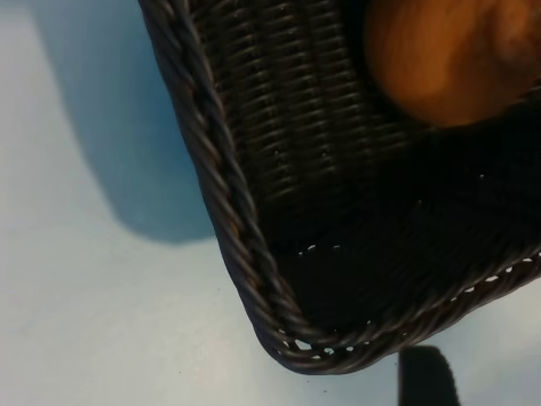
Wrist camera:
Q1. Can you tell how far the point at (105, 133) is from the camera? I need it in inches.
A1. ~7.7in

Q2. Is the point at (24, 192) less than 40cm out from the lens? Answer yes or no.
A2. yes

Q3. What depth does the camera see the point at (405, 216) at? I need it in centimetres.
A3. ~22.2cm

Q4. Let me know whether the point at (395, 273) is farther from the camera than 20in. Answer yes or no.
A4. no

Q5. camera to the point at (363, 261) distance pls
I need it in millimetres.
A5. ~202mm

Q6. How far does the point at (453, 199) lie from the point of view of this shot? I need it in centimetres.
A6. ~22.4cm

